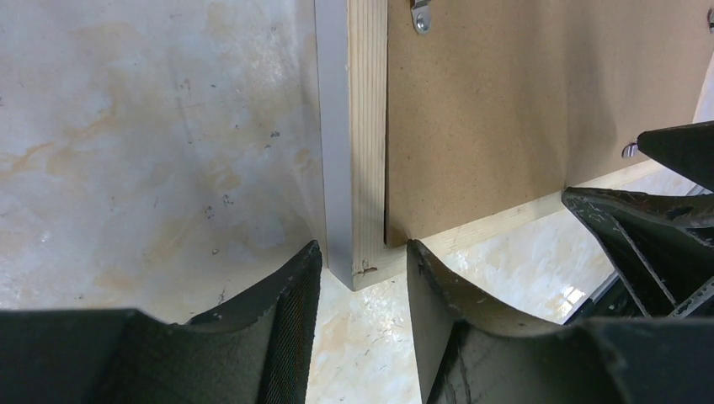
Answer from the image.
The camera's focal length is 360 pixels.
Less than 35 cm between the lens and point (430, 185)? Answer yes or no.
Yes
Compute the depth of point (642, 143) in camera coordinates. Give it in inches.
8.4 in.
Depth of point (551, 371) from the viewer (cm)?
That's 4.4 cm.
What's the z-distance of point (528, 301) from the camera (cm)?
Depth: 27.8 cm.
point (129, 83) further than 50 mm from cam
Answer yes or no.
Yes
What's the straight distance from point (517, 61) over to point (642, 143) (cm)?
I get 11.6 cm.
